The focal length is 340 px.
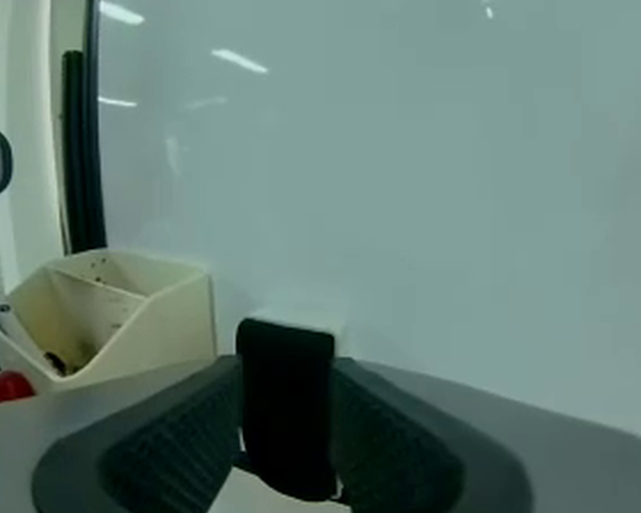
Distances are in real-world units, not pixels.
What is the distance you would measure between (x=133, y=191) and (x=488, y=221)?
0.751ft

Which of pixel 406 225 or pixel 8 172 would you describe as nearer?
pixel 8 172

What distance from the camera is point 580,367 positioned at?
150mm

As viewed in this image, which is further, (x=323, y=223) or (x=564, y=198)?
(x=323, y=223)

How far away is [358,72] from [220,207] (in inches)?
4.38

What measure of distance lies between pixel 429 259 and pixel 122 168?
0.220m

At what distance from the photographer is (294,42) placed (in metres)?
0.159

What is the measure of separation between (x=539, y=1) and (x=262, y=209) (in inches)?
6.83

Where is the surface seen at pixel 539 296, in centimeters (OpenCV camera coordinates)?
(10.0, 2.1, 15.0)

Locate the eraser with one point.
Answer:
(285, 395)

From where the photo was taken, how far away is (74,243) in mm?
256

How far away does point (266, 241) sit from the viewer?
0.195 meters

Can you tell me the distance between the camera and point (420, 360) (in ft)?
0.591

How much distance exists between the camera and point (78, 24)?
0.716 feet

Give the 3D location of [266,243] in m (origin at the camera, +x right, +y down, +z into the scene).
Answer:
(-0.030, -0.007, 0.196)

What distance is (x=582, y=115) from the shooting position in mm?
123

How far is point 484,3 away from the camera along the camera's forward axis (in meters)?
0.123

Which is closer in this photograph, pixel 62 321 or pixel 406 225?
pixel 406 225
